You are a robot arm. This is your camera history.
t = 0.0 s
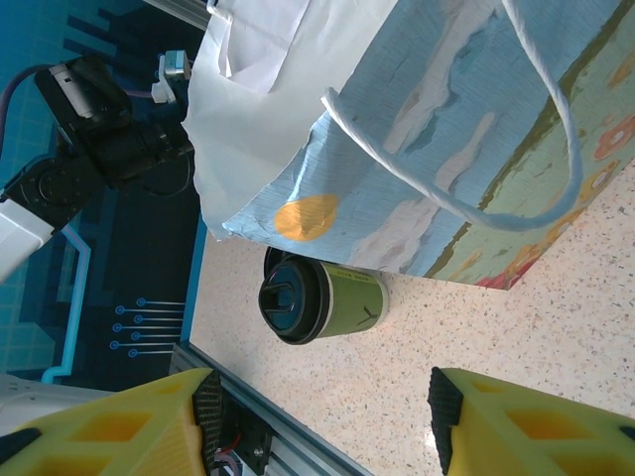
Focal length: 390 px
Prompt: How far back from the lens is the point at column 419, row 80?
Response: 5.9 in

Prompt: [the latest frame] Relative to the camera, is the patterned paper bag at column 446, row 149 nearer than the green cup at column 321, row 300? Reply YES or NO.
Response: YES

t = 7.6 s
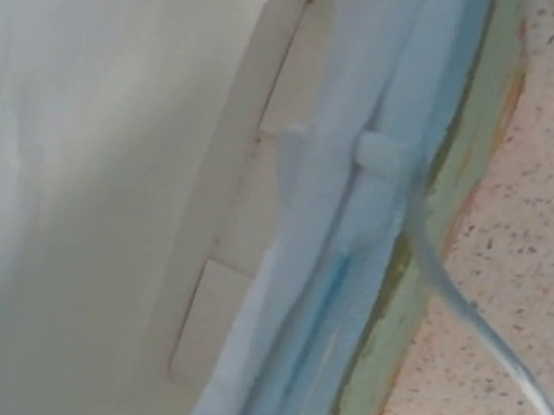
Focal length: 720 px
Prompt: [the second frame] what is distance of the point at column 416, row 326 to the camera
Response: 12.7 in

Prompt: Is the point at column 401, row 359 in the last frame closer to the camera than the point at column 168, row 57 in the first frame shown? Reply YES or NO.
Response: YES

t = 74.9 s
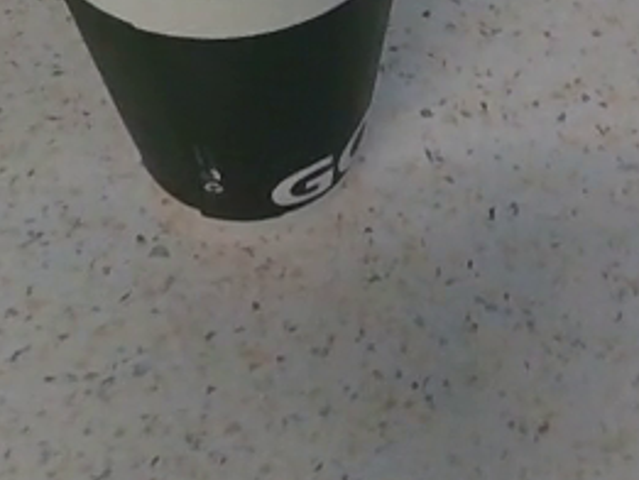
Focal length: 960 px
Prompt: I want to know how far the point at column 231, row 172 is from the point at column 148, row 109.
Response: 1.1 in

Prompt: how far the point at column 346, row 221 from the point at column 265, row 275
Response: 1.1 in

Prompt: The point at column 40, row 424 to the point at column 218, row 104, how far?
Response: 3.8 in

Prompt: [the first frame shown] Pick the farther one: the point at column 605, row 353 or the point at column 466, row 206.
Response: the point at column 605, row 353

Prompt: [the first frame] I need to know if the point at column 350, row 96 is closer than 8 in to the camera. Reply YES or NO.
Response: YES

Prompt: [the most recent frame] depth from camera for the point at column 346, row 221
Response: 10.8 in

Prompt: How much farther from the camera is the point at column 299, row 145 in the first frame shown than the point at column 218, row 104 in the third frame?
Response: 2.7 in

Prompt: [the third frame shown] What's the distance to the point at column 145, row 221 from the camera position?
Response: 10.8 in

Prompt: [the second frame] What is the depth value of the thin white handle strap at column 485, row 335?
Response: 12.6 in

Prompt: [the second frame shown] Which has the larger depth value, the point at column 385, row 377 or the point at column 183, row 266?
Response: the point at column 183, row 266

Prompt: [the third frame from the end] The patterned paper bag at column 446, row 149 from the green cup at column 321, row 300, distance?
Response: 8.0 in

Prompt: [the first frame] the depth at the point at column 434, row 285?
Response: 15.3 in

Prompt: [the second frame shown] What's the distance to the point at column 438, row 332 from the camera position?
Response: 13.0 in

